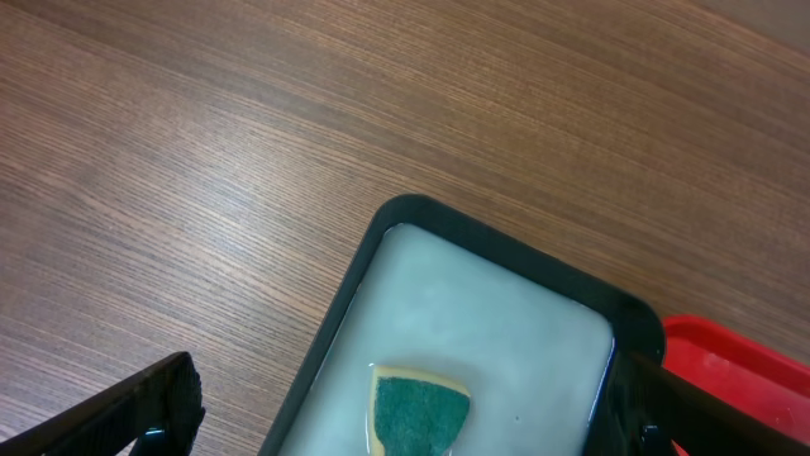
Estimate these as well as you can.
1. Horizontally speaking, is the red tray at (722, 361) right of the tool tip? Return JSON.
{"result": true}
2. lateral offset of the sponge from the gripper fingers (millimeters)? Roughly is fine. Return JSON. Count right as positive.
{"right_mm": 9}
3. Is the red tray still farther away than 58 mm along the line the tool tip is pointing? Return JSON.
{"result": true}
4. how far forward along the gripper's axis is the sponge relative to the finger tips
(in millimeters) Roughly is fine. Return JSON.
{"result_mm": 89}
